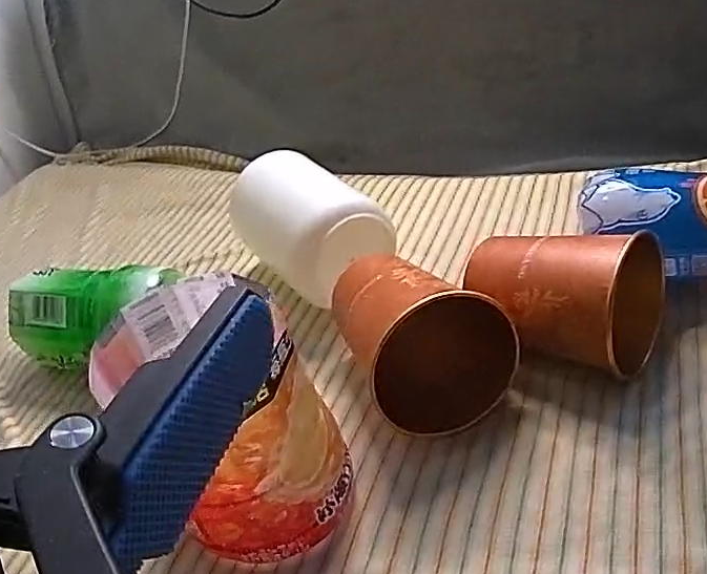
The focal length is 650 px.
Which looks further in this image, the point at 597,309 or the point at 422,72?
the point at 422,72

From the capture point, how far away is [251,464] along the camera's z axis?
0.700ft

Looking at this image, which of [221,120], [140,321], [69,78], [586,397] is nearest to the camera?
[140,321]

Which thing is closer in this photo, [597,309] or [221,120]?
[597,309]

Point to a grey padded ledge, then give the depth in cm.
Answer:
[525, 21], 44.8 cm

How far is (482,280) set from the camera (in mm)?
304

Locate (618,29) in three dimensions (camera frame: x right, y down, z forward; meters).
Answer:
(0.195, -0.190, 0.425)

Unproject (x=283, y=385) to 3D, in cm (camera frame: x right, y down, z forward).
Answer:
(-2.5, 3.4, 21.8)

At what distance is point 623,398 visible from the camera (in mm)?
278

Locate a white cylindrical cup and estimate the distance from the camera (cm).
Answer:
[310, 226], 34.6 cm

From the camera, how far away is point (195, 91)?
0.59 meters

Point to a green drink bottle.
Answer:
[79,310]

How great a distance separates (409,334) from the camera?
1.059 ft

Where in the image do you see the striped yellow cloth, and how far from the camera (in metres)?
(525, 556), 0.231 metres

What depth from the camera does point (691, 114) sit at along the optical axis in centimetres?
44.2

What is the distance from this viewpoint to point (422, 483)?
27.1 cm

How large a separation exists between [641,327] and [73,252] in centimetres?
42.5

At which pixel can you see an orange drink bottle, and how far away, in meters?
[257,451], 0.213 meters

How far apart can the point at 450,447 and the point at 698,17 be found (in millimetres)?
359

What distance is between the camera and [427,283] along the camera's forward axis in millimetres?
279

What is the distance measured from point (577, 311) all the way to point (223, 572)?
0.623ft

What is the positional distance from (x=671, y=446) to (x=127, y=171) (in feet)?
1.73
